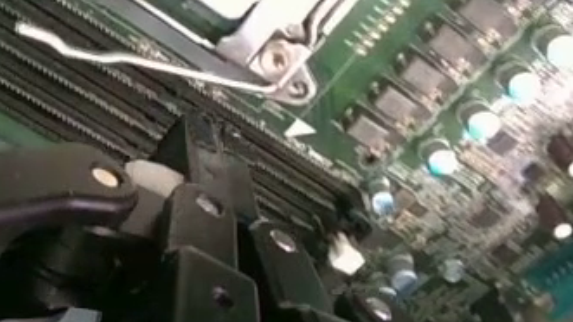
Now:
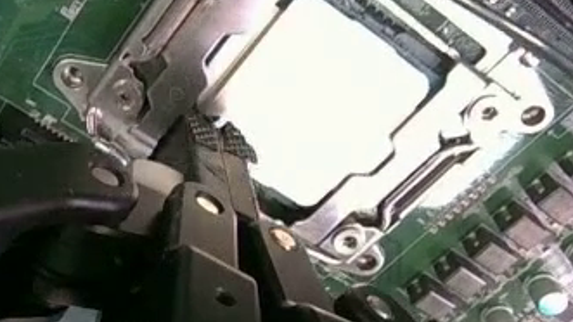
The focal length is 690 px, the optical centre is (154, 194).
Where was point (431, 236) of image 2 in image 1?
[361, 59]
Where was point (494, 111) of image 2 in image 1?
out of view
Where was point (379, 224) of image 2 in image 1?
[307, 42]
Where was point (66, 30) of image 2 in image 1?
out of view
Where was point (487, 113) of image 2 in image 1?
out of view
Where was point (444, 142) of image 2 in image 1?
out of view
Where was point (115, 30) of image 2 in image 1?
out of view
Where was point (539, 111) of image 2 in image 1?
out of view
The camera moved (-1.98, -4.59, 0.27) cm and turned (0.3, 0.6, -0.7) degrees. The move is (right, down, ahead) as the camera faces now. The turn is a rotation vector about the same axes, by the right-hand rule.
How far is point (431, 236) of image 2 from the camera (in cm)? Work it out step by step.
Match in image 1: (361, 59)
Lens distortion: small
With the camera's turn undone = (361, 59) rotated by (-0.3, -0.6, 0.7) degrees = (355, 66)
Disparity in y = 66 - 236 = -170 px
Pixels from centre = 66 - 194 = -128 px
Depth = (focal length * move down - pixels from centre * move ahead) / disparity = (690 * (-4.59) - (-128) * 0.27) / (-170) = (-3167.1 - (-34.56)) / (-170) = -3132.54 / (-170) = 18.4 cm
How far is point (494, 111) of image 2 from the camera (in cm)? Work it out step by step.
Match in image 1: out of view, so can't triangulate
Depth by eye: about 15.5 cm
